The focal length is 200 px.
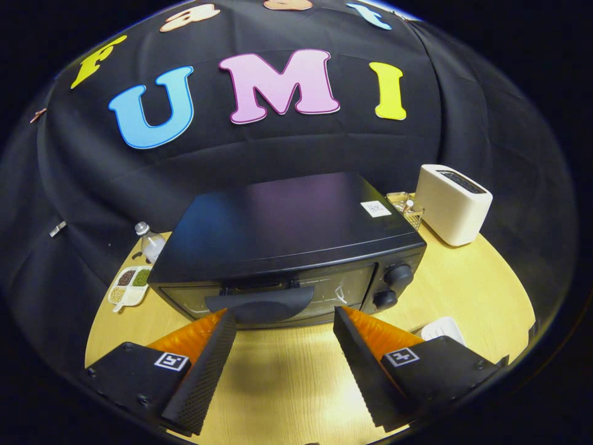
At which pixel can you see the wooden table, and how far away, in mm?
(281, 377), 205 mm

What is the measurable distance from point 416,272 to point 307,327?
0.241m

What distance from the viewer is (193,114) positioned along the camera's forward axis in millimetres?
537

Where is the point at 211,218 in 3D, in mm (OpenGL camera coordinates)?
(-116, 7, -261)

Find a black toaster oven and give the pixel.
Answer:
[288,241]

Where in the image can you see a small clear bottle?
[150, 241]

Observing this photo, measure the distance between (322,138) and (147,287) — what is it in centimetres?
75.7

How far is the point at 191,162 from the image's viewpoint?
63.5 cm

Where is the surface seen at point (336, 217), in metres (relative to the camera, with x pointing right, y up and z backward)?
(0.046, 0.007, -0.230)

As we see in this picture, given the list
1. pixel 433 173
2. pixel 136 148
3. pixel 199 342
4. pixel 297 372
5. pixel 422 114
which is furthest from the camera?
pixel 422 114

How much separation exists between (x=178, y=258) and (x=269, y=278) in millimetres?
112

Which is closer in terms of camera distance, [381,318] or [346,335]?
[346,335]

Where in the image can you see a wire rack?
(405, 207)

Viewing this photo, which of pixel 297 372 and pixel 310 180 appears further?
pixel 310 180

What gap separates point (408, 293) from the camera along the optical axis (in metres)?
0.303

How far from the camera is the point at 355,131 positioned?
26.19 inches

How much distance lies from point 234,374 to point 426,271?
1.340 ft

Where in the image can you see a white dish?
[442,329]

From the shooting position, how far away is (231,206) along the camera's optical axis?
281mm

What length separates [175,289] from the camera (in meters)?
0.175

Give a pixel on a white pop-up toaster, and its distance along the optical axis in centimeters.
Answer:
(451, 204), 36.6 centimeters

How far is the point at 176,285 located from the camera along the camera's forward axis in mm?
170

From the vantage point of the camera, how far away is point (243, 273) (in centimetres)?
17.1
